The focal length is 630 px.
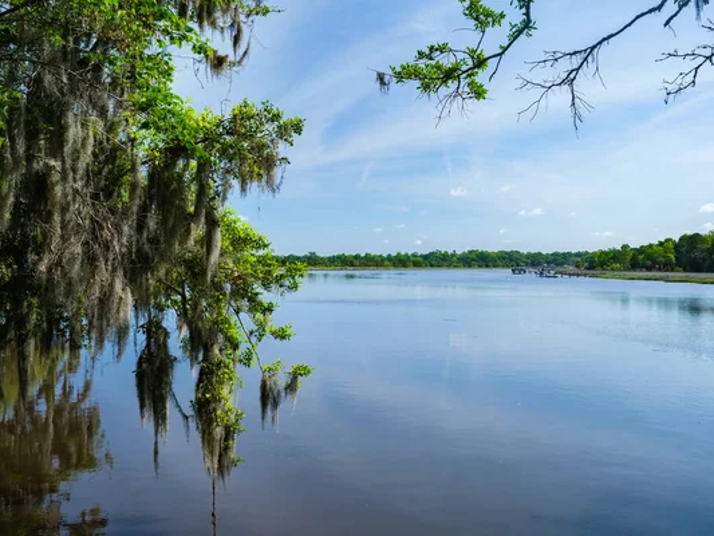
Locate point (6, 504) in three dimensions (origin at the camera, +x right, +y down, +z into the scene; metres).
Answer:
(-5.50, 3.71, 9.95)

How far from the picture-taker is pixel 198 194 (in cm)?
809

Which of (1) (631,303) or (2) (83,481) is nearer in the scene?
(2) (83,481)

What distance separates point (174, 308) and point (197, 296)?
1.17 m

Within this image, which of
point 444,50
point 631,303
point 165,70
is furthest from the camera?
point 631,303

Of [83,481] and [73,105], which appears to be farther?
[83,481]

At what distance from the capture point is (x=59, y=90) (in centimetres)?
667

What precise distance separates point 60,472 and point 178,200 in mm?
6686

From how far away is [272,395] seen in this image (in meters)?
9.84

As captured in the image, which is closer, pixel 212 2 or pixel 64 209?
pixel 64 209

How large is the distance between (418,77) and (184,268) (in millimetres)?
5663

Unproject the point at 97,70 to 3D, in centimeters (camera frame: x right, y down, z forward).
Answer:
(-297, -226, 724)

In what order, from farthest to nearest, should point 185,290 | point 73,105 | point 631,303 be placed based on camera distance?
point 631,303, point 185,290, point 73,105

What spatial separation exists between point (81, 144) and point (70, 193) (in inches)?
21.5

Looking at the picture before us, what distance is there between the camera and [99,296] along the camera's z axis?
7.24 m

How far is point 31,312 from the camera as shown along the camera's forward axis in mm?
8372

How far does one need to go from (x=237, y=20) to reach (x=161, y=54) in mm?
1794

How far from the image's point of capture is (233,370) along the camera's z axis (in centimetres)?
896

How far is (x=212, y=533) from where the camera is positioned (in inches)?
363

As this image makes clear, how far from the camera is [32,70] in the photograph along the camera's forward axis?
22.2 ft

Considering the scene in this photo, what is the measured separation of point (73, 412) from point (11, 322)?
8.54 m

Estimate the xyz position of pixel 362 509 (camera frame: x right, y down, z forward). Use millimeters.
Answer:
(88, 3933, 10196)

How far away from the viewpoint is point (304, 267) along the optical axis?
11.0 m
